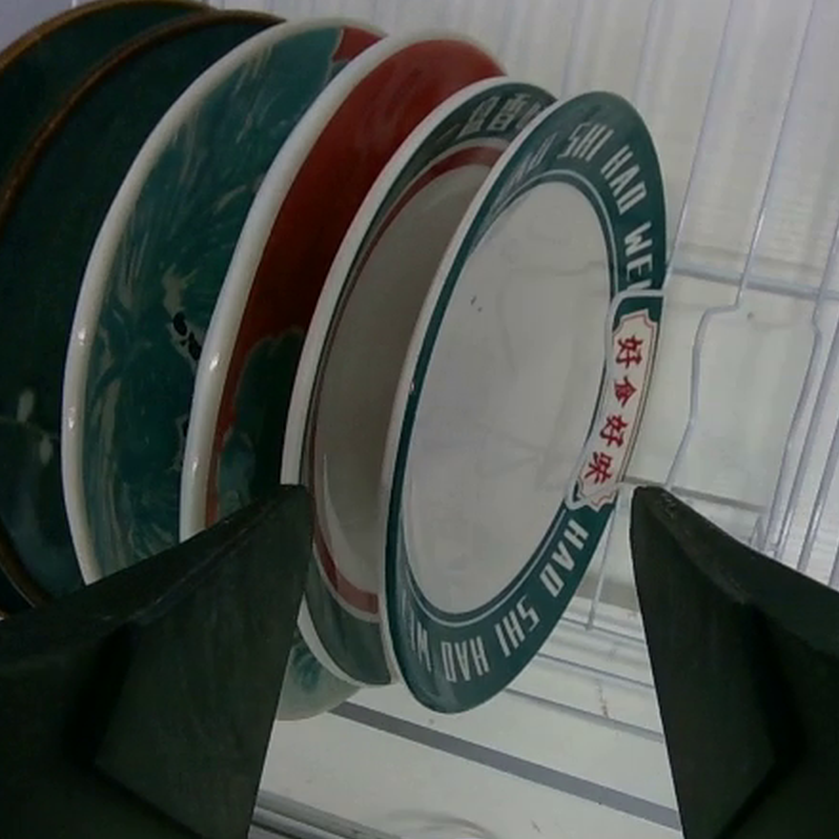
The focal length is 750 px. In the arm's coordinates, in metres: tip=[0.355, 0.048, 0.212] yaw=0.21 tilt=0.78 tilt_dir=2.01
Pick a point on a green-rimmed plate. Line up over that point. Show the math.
Green-rimmed plate: at (523, 386)
Going straight down, the gripper lands at: (567, 411)
Offset right in the image ≈ -0.011 m
Offset up in the image ≈ 0.012 m
Image right, in the arm's axes = (cos(yaw), sin(yaw)) = (cos(0.21), sin(0.21)) = (0.978, 0.208)
Image up, in the arm's axes = (-sin(yaw), cos(yaw)) = (-0.208, 0.978)
Move = offset right · image right + offset up · image up = -0.011 · (0.978, 0.208) + 0.012 · (-0.208, 0.978) = (-0.013, 0.009) m
Target = tip + move = (0.355, 0.048) + (-0.013, 0.009) = (0.342, 0.057) m
Length of the move = √((-0.013)² + 0.009²) = 0.016 m
Lined up to begin with (within 0.02 m)? 0.016 < 0.02, so yes
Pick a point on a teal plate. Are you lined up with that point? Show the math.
Teal plate: at (16, 330)
Going straight down, the gripper lands at: (567, 411)
Offset right in the image ≈ -0.105 m
Offset up in the image ≈ 0.035 m
Image right, in the arm's axes = (cos(yaw), sin(yaw)) = (cos(0.21), sin(0.21)) = (0.978, 0.208)
Image up, in the arm's axes = (-sin(yaw), cos(yaw)) = (-0.208, 0.978)
Move = offset right · image right + offset up · image up = -0.105 · (0.978, 0.208) + 0.035 · (-0.208, 0.978) = (-0.110, 0.012) m
Target = tip + move = (0.355, 0.048) + (-0.110, 0.012) = (0.245, 0.060) m
Length of the move = √((-0.110)² + 0.012²) = 0.111 m
Lined up (within 0.02 m)? 0.111 ≥ 0.02, so no
